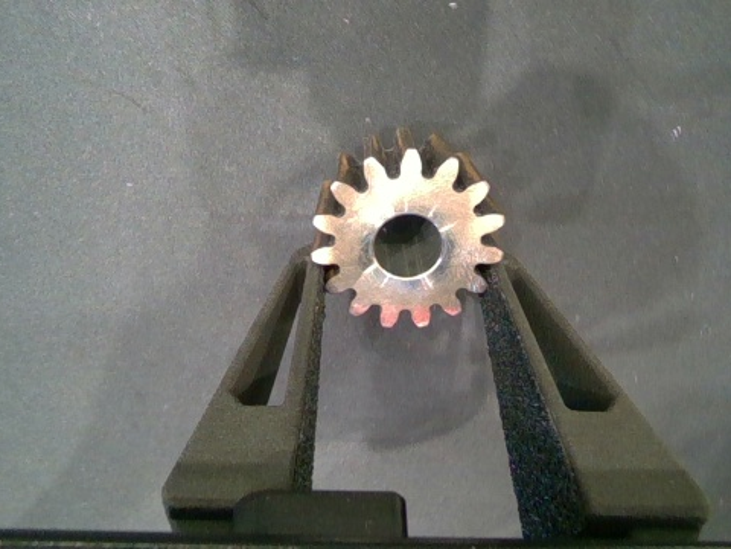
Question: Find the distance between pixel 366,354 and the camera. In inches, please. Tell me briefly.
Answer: The camera is 6.5 in from pixel 366,354.

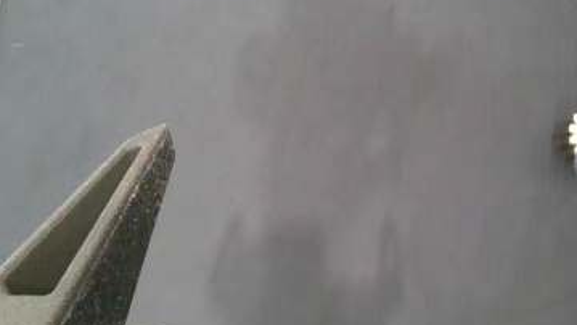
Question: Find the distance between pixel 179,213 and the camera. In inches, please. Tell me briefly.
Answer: The camera is 14.9 in from pixel 179,213.

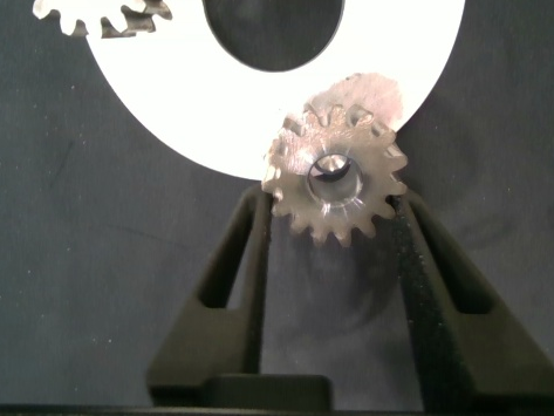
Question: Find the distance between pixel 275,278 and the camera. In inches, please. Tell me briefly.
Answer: The camera is 7.7 in from pixel 275,278.

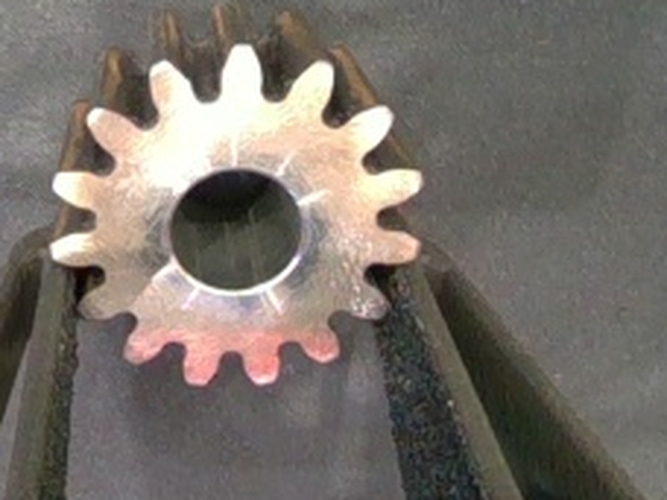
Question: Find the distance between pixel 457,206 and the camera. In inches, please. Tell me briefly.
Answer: The camera is 5.5 in from pixel 457,206.

